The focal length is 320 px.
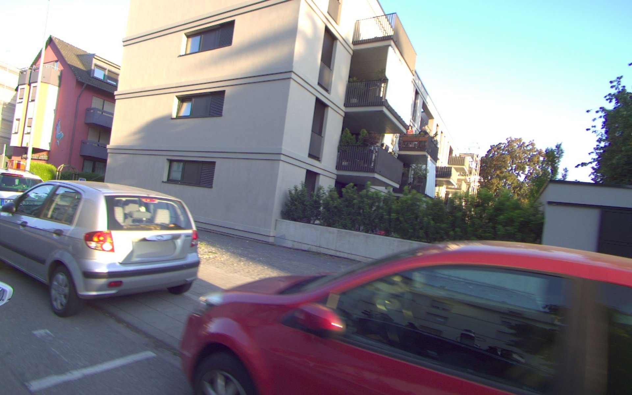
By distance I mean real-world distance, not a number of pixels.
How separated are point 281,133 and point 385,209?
4.68 metres

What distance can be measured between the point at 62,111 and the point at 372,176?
29485mm

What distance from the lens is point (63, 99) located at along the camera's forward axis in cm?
2866

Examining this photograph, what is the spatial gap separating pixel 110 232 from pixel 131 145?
15462 mm

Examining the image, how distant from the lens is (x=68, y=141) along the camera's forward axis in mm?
27838

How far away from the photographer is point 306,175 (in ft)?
44.9

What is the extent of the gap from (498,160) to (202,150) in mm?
48721

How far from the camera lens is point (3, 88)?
39.5 meters

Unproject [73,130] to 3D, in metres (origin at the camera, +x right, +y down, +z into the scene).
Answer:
(-21.08, -6.33, 28.03)

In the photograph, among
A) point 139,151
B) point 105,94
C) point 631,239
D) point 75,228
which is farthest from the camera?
point 105,94

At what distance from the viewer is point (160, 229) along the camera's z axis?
13.2 feet

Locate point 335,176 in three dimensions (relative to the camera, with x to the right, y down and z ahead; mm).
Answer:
(846, -1347, 15196)

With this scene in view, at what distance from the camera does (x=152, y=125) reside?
629 inches

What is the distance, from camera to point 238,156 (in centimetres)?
1266

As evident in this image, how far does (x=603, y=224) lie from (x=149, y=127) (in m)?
17.6

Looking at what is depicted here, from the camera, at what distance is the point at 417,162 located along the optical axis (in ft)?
82.4

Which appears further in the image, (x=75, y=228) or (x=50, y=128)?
(x=50, y=128)

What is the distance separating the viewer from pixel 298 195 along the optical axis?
11.6 metres

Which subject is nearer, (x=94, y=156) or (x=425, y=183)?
(x=425, y=183)

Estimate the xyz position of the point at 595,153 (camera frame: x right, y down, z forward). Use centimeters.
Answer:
(1581, -287, 1847)

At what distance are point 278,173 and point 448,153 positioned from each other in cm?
3355

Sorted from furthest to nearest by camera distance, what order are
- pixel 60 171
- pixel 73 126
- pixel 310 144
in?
pixel 73 126
pixel 60 171
pixel 310 144

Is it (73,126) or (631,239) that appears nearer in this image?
(631,239)
